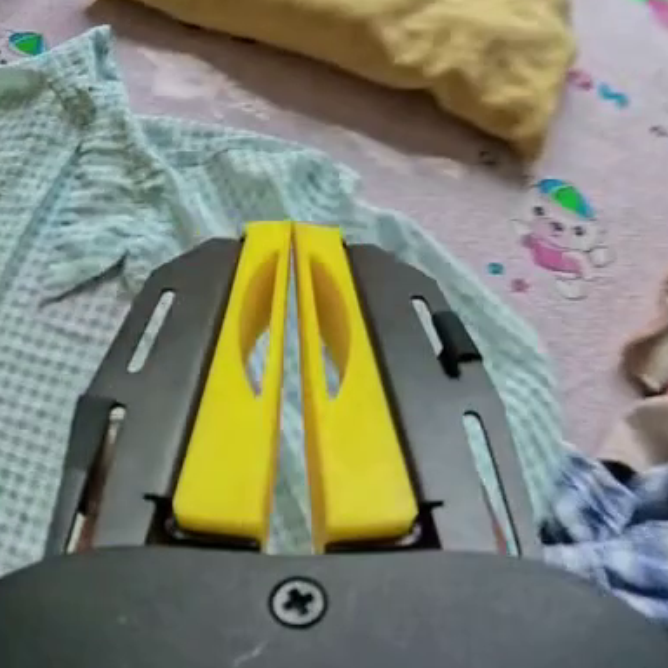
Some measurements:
The photo places pixel <6, 477> at a depth of 35.3 centimeters.
From the viewpoint of this photo, pixel <261, 70> is 51.6 centimeters away.
Pixel <621, 437> lies at roughly 41.8 centimeters from the camera.
Between pixel <157, 223> and pixel <150, 120>, the distance is 13.1 centimeters.
Measured in 3D, the distance from pixel <6, 477> to pixel <621, 437> is 53.8 centimeters.
The distance between the camera and pixel <625, 359> comes out to 47.1 centimeters.
